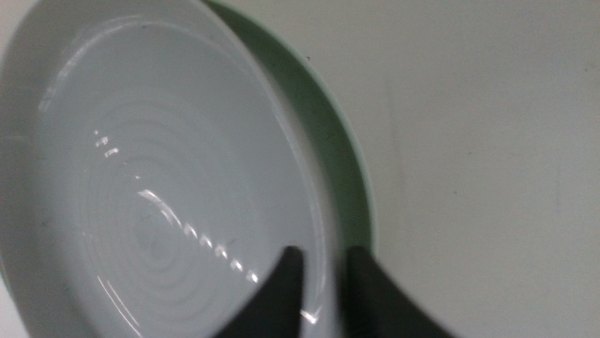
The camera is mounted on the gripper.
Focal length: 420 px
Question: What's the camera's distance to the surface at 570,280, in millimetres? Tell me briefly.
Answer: Close to 142 millimetres.

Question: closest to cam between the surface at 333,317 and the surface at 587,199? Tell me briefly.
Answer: I'd say the surface at 587,199.

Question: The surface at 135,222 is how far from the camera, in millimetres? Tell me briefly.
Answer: About 190 millimetres.

